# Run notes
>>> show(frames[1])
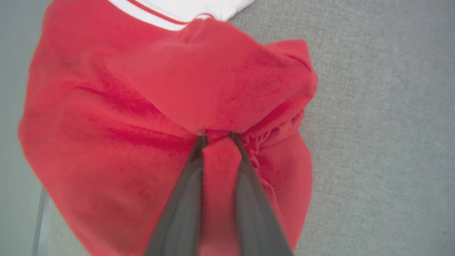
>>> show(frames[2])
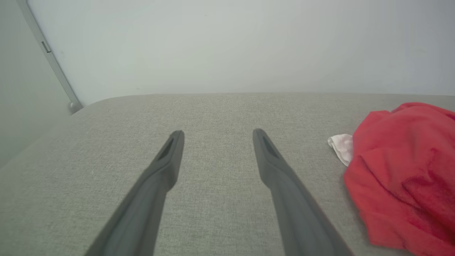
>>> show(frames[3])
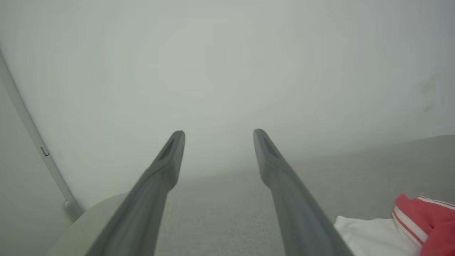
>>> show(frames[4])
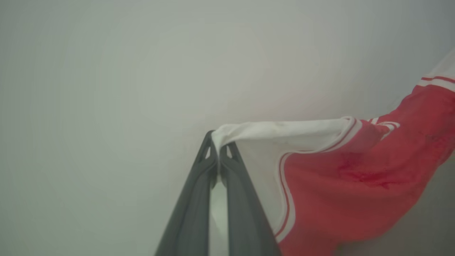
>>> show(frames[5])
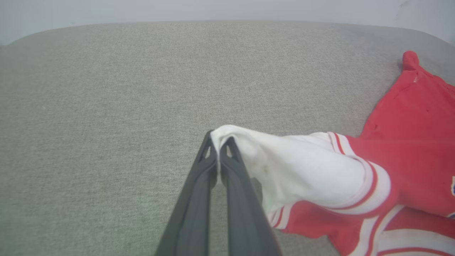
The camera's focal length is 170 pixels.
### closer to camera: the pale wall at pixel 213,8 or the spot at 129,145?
The spot at 129,145.

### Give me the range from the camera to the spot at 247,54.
~10.8 inches.

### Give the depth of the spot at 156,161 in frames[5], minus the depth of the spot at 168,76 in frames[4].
-4.0 inches.

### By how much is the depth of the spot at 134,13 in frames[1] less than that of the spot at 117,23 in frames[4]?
3.6 inches.

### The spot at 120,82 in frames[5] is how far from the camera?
~8.7 inches.

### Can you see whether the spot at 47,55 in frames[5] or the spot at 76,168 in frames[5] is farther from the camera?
The spot at 47,55 in frames[5].

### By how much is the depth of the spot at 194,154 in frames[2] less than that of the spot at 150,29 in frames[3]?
10.5 inches.

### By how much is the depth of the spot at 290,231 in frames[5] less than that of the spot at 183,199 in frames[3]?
9.6 inches.

